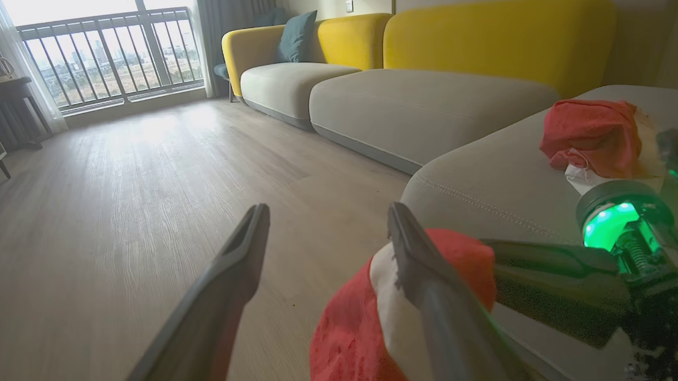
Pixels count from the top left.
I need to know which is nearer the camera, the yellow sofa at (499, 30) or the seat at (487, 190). the seat
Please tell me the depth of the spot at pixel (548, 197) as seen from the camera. 48.7 centimeters
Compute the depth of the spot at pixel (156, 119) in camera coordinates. 276.7 centimeters
